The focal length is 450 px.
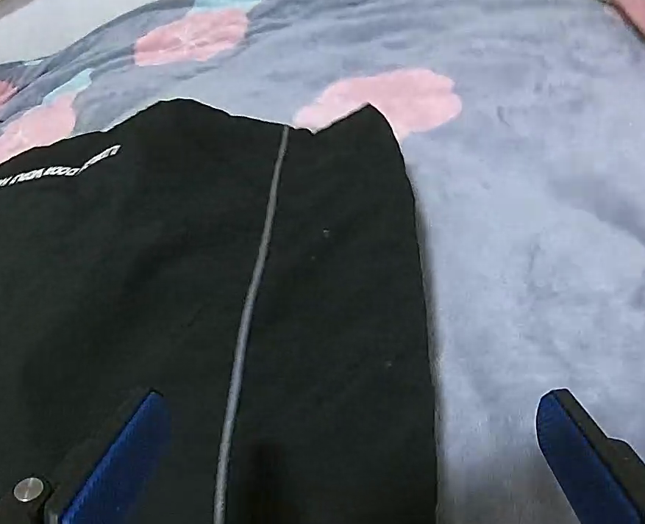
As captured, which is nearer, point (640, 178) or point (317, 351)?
point (317, 351)

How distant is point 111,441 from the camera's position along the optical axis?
8.5cm

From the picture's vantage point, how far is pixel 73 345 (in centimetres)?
20.1

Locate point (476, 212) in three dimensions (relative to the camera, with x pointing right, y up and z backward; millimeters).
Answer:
(105, 34, -295)

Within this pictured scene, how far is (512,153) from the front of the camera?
1.086 ft

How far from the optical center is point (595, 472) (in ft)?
0.233

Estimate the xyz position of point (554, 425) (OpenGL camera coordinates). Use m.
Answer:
(0.056, -0.040, -0.094)

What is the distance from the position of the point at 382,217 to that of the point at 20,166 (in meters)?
0.303

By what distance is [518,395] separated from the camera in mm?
196

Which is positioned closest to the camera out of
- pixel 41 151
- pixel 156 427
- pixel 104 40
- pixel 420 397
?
pixel 156 427

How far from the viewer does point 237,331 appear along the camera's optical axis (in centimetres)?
21.1

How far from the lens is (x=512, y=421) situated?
0.186 meters

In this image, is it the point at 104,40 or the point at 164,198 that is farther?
the point at 104,40

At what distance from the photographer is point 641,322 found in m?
0.202

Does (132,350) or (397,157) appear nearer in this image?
(132,350)

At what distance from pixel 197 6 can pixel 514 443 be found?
2.832 ft

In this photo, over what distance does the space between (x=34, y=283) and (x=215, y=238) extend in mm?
114

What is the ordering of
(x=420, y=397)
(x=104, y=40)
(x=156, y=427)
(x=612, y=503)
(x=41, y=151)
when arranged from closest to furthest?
(x=612, y=503) → (x=156, y=427) → (x=420, y=397) → (x=41, y=151) → (x=104, y=40)

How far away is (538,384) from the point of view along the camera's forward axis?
197 millimetres

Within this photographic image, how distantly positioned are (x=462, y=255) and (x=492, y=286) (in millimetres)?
31

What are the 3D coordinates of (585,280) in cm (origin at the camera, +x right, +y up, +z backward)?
(15.5, -1.1, -23.5)

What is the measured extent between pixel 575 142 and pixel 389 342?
0.254m

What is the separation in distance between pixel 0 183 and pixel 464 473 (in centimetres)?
39.4
